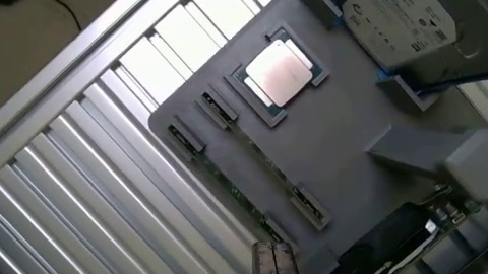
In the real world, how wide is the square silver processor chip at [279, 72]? 4.8 cm.
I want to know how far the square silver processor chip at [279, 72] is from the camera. 31.3 cm.
